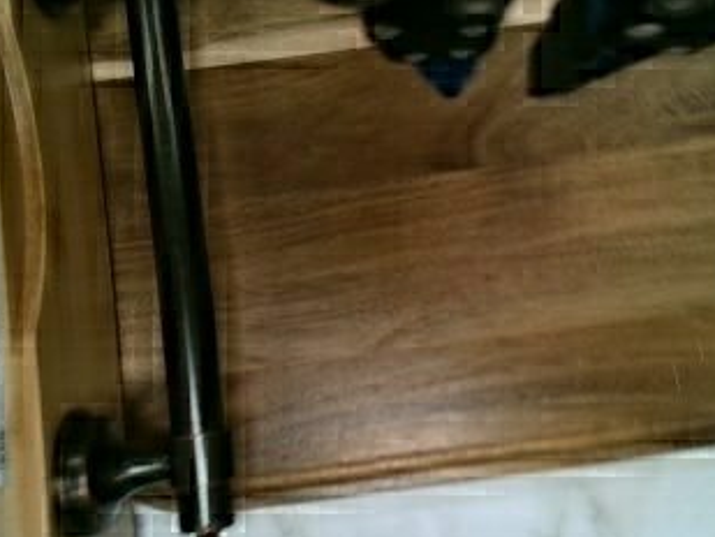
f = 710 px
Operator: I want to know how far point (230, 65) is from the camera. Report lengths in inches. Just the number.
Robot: 14.7
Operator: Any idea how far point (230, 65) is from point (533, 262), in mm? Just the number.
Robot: 186
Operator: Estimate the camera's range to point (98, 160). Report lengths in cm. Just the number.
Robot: 36.0
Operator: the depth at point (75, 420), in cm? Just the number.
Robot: 27.5
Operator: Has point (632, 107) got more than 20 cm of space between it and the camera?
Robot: yes
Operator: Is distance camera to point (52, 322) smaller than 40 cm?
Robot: yes
